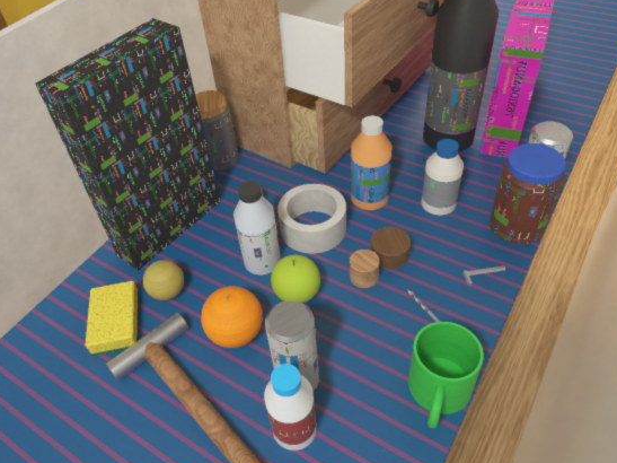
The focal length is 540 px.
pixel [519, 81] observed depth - 83.7 centimeters
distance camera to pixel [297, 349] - 58.2 centimeters
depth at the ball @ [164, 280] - 73.8 centimeters
